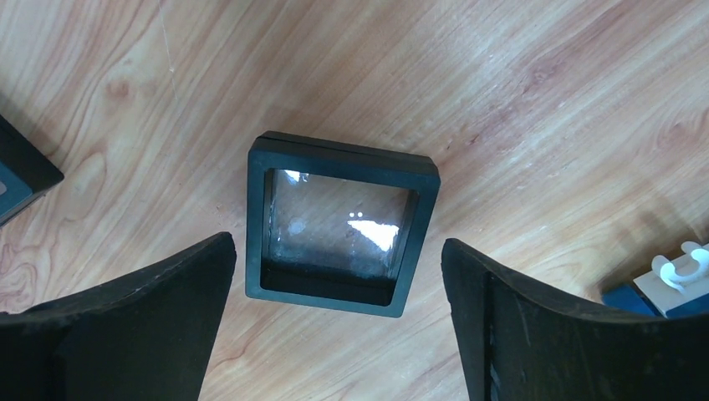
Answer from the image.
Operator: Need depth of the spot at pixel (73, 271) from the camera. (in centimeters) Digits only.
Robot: 18.3
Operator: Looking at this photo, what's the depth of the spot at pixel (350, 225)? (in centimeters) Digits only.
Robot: 16.0
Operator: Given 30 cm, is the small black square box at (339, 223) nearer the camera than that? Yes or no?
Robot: yes
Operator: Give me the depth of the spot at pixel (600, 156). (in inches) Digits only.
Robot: 5.5
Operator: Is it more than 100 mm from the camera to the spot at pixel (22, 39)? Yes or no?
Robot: yes
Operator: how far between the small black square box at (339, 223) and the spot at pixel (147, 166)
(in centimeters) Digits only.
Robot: 8.6
